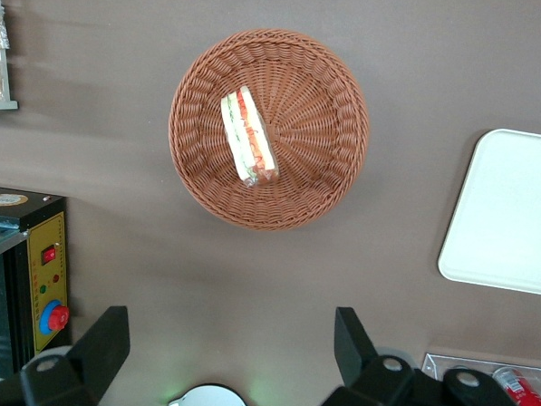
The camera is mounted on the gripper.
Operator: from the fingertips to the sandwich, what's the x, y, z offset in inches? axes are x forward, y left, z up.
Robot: (12.3, 0.2, 5.4)
